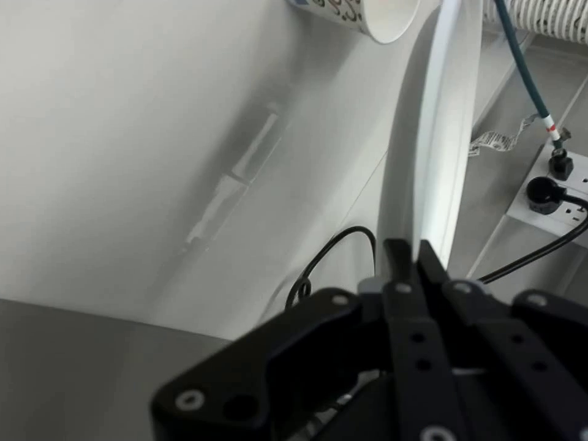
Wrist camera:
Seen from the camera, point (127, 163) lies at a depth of 0.399 metres.
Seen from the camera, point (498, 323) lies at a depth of 0.100 metres.
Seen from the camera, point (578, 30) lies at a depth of 0.529 metres.
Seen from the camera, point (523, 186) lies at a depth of 0.595 metres.
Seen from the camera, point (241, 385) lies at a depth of 0.090 metres.
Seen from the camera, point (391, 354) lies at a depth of 0.091 metres.
